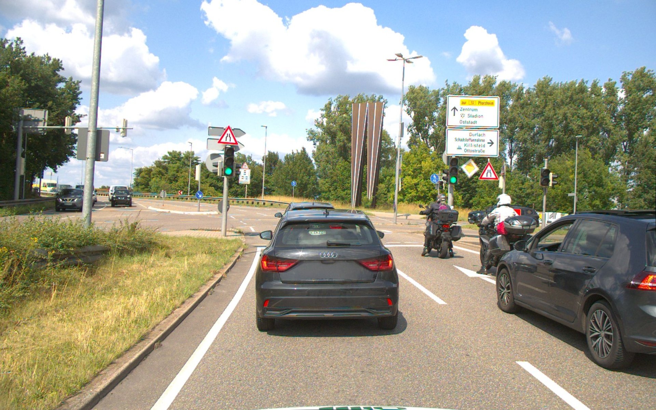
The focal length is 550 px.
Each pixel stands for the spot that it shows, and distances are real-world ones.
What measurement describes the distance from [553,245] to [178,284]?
5.64 meters

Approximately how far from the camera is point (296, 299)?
19.9ft

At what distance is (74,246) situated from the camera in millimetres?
8903

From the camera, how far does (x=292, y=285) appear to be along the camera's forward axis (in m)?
6.11

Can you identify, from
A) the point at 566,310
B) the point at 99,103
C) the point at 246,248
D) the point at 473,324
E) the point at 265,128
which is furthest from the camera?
the point at 265,128

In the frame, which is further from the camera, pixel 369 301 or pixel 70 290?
pixel 70 290

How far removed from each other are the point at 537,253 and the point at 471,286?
306 centimetres

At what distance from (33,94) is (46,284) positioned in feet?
134

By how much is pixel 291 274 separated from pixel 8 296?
3.10 metres

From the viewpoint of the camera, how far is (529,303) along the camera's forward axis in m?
7.20

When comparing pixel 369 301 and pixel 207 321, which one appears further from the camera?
pixel 207 321

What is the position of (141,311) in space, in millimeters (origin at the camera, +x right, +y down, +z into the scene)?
(-2398, 1304, 6900)

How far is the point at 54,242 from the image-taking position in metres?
8.54

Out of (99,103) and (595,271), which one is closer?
(595,271)

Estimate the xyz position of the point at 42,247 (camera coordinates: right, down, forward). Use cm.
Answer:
(-380, 57, 720)

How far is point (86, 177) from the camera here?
10.7 meters

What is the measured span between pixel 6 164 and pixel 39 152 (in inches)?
356

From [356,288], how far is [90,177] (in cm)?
686

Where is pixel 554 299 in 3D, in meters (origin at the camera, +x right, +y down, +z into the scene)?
(2.59, 1.10, 6.48)

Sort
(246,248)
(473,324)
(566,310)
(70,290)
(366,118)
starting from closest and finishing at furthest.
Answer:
1. (566,310)
2. (473,324)
3. (70,290)
4. (246,248)
5. (366,118)

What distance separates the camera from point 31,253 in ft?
22.5

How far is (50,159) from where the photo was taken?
5779cm

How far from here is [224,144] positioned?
2210 centimetres
